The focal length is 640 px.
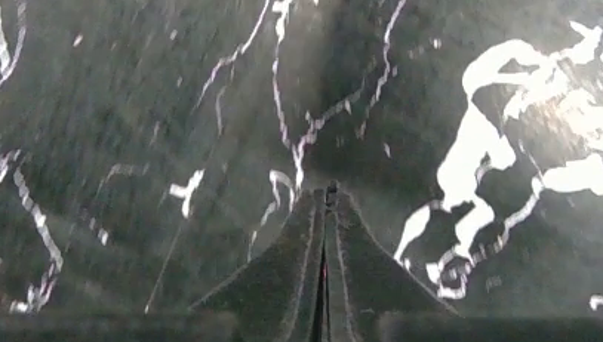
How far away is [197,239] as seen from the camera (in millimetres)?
206

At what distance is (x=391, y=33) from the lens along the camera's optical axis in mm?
162

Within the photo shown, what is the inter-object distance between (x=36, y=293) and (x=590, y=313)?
0.182m

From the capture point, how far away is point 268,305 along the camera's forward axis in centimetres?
8.3

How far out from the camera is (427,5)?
0.516 ft

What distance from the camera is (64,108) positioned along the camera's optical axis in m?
0.192

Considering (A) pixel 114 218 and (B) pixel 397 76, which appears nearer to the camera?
(B) pixel 397 76

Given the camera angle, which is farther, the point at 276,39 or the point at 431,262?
the point at 431,262

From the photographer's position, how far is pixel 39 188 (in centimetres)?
20.7

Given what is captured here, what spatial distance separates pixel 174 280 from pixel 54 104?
0.068 meters

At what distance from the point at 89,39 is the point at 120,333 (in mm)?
159

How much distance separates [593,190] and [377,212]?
0.198 ft

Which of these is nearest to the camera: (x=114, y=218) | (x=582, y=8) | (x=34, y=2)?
(x=582, y=8)

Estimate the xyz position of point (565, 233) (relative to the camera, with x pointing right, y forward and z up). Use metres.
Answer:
(0.075, 0.181, -0.018)

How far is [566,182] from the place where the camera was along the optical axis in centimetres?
17.3

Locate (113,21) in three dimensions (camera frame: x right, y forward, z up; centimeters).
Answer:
(-5.1, 17.5, 4.1)

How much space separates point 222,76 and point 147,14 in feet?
0.085

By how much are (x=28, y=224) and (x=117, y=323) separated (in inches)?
7.75

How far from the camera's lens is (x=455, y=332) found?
34 millimetres

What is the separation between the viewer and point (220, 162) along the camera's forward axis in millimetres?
190

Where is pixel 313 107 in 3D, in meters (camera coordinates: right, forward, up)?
(0.003, 0.177, 0.018)

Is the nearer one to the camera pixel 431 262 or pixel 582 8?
pixel 582 8

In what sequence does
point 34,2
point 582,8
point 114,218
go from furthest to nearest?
1. point 114,218
2. point 34,2
3. point 582,8
